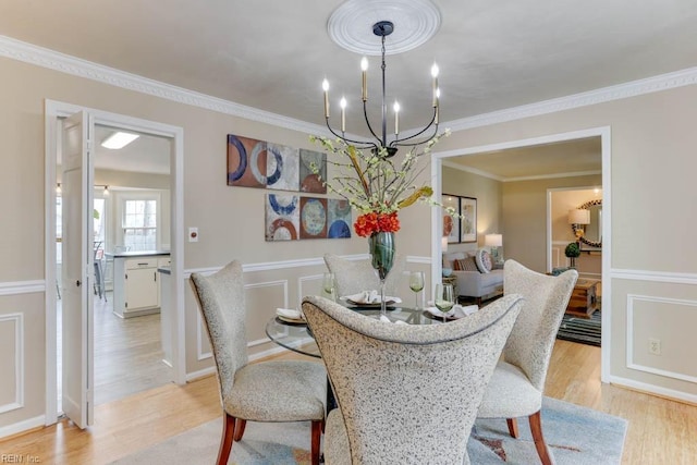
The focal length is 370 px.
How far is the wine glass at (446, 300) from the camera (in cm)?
197.8
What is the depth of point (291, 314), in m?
2.117
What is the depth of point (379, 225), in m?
2.025
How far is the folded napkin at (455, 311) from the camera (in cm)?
209.8
